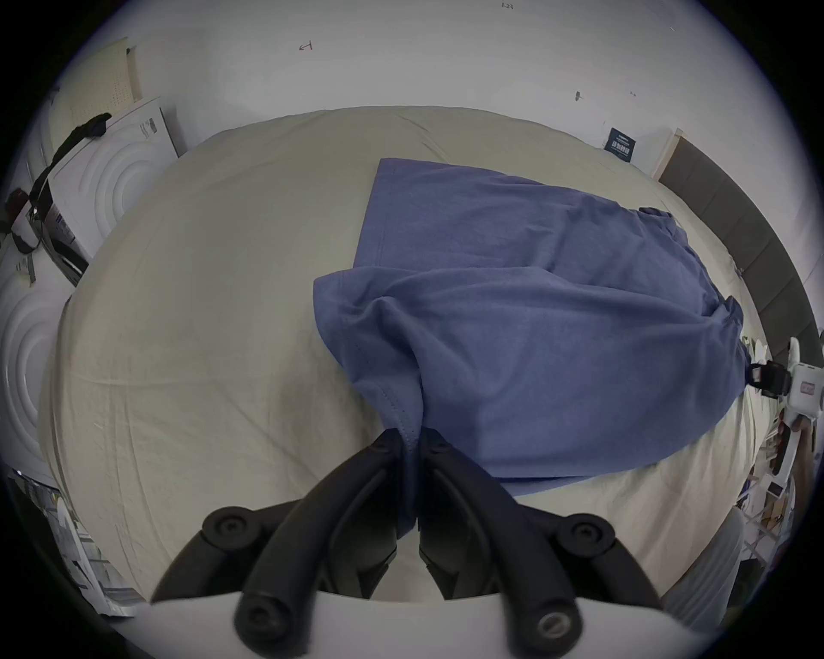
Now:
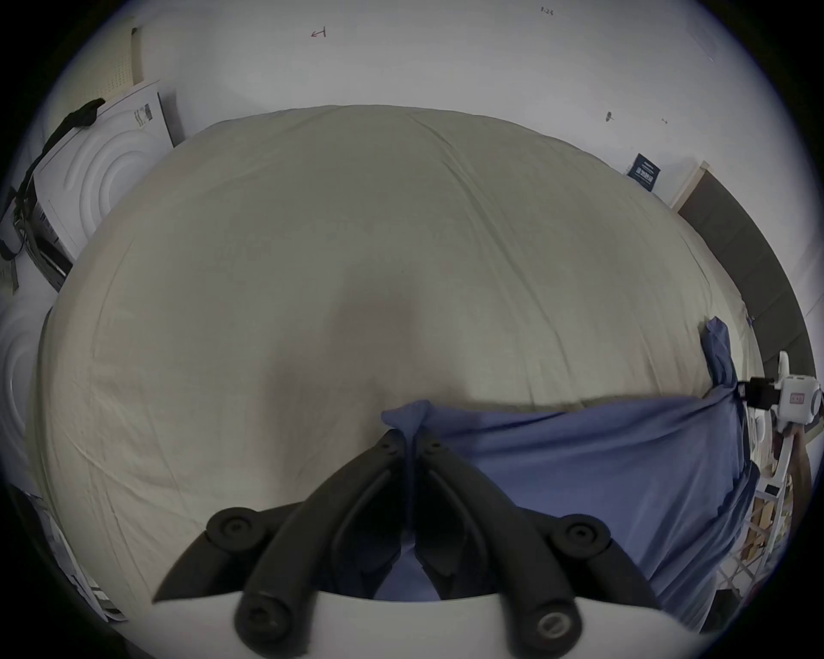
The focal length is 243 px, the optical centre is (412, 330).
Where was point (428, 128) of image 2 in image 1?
[411, 120]
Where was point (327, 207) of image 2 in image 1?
[336, 174]
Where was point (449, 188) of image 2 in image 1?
[427, 157]
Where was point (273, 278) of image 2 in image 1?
[300, 215]
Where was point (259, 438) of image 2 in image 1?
[289, 303]
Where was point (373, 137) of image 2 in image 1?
[365, 130]
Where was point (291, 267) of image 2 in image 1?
[313, 208]
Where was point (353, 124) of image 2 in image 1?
[347, 122]
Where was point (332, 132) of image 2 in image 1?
[330, 129]
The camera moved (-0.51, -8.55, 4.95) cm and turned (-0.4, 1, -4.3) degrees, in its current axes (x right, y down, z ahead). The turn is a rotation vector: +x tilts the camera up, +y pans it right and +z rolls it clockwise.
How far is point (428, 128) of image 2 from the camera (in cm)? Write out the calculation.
Same point in image 1: (411, 120)
Lens distortion: too large to triangulate
Estimated depth ≈ 34.4 cm
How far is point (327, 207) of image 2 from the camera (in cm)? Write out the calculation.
Same point in image 1: (336, 174)
Lens distortion: too large to triangulate
Estimated depth ≈ 19.4 cm
